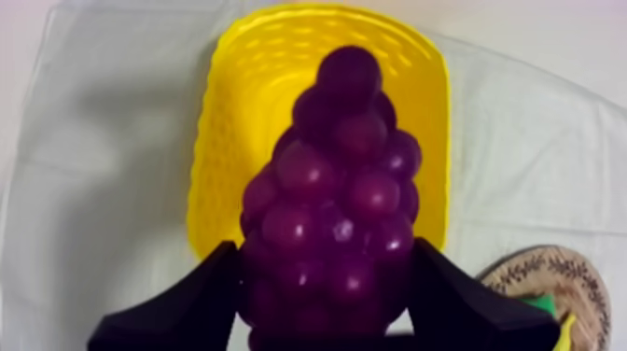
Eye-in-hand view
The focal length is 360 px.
Operator: Need the farther of the yellow basket at (x=216, y=140) and point (x=547, y=37) from the camera.
Robot: point (x=547, y=37)
Operator: Which is farther from the spot the photo was taken from, point (x=307, y=278) or point (x=350, y=17)?
Robot: point (x=350, y=17)
Operator: What's the depth to point (x=241, y=139)?
Robot: approximately 0.346m
Operator: Point (x=82, y=261) — depth?
Robot: approximately 0.335m
Operator: What's the distance from my viewpoint to point (x=186, y=205)?
Robot: approximately 0.354m
Operator: Does point (x=254, y=56) fall at a range of less than 0.2m from the camera? Answer yes or no.
Robot: no
